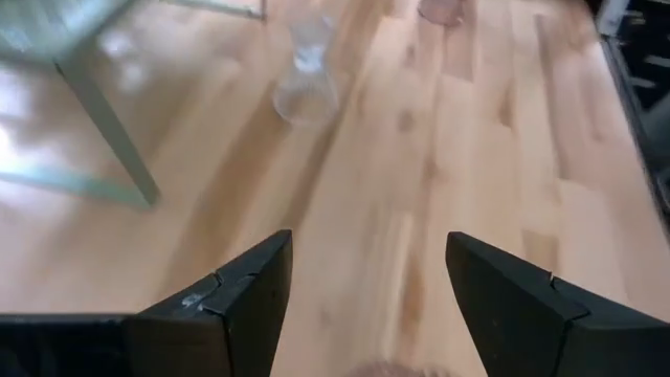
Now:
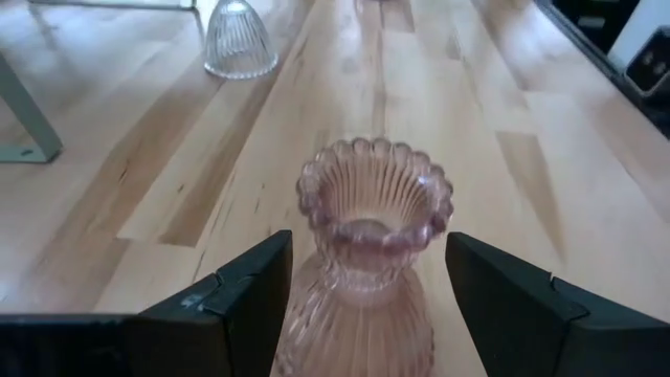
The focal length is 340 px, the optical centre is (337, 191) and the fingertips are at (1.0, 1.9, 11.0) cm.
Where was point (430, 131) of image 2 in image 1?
[466, 217]
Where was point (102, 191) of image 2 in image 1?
[193, 244]
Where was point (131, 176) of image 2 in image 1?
[216, 229]
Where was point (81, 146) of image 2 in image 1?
[174, 191]
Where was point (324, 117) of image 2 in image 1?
[376, 188]
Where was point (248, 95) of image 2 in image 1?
[311, 148]
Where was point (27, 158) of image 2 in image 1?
[132, 200]
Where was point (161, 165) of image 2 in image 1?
[239, 223]
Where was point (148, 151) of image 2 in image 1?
[227, 204]
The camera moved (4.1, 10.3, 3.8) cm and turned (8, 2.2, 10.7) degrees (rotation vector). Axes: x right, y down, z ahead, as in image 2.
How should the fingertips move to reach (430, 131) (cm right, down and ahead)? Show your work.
Same point in image 1: (466, 217)
Lens distortion: small
With the camera's turn undone = (466, 217) rotated by (-8, -2.2, -10.7) degrees = (460, 241)
Disparity in y = 241 - 131 = 110 px
Pixels from centre = 241 - 191 = 50 px
Depth = (focal length * move down - pixels from centre * move ahead) / disparity = (340 * 10.3 - 50 * 3.8) / 110 = (3502 - 190) / 110 = 3312 / 110 = 30.1 cm
Right of the camera = (x - centre x) * depth / focal length = (430 - 337) * 30.1 / 340 = 8.2 cm
Down from the camera = (y - centre y) * depth / focal length = (131 - 191) * 30.1 / 340 = -5.3 cm
Offset = (right, down, depth) - fingertips = (8.2, -5.3, 30.1) - (1.0, 1.9, 11.0) = (7.2, -7.2, 19.1) cm
Would closing now pinch that exact spot? no
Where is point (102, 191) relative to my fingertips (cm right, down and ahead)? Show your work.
Same point in image 1: (193, 244)
Lens distortion: small
With the camera's turn undone = (193, 244) rotated by (-8, -2.2, -10.7) degrees = (189, 324)
Disparity in y = 324 - 191 = 133 px
Pixels from centre = 324 - 191 = 133 px
Depth = (focal length * move down - pixels from centre * move ahead) / disparity = (340 * 10.3 - 133 * 3.8) / 133 = (3502 - 505.4) / 133 = 2996.6 / 133 = 22.5 cm
Right of the camera ≈ -15.7 cm
Down from the camera ≈ -0.1 cm
Offset = (right, down, depth) - fingertips = (-15.7, -0.1, 22.5) - (1.0, 1.9, 11.0) = (-16.7, -2.0, 11.5) cm
Would closing now pinch that exact spot? no
